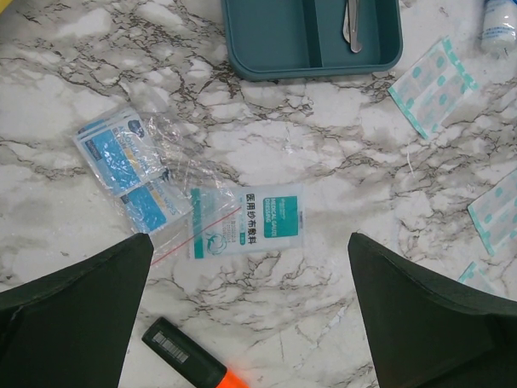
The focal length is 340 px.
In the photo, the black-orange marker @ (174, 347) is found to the left of the gripper.
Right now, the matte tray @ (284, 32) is 22.0 cm from the gripper tips.
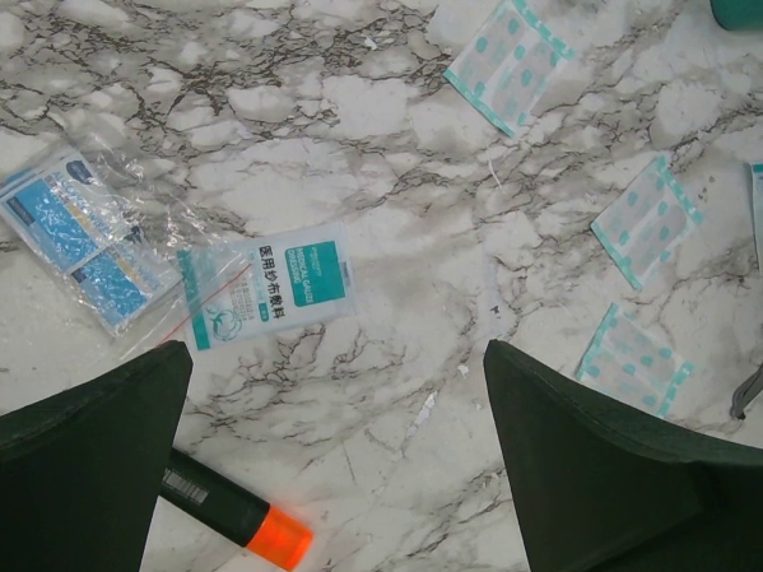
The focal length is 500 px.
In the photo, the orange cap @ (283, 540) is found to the left of the gripper.
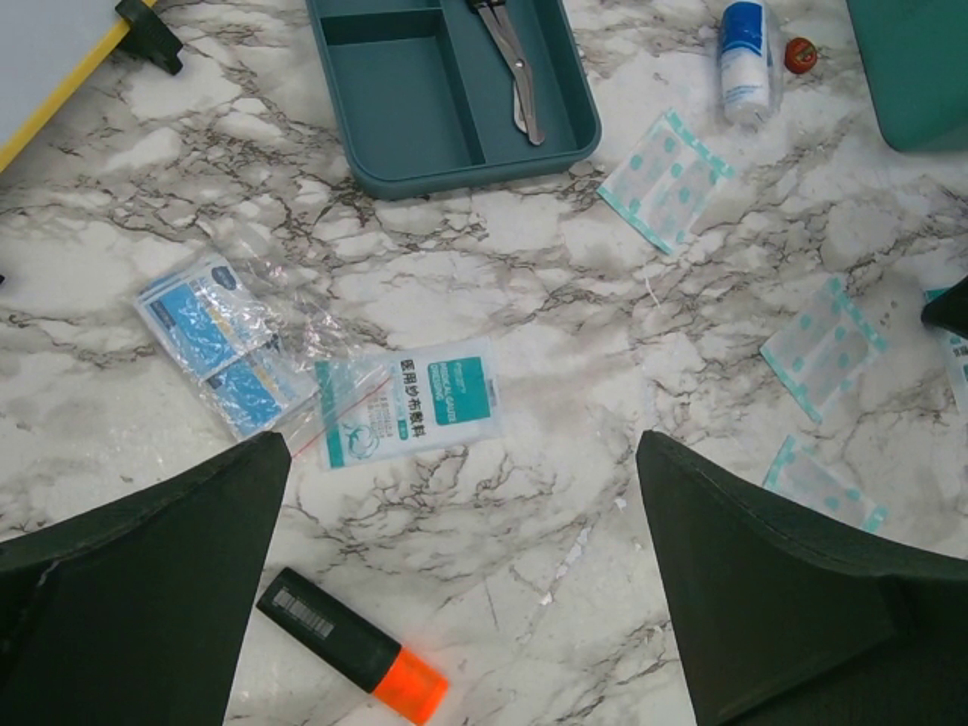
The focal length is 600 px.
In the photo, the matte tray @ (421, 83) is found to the left of the gripper.
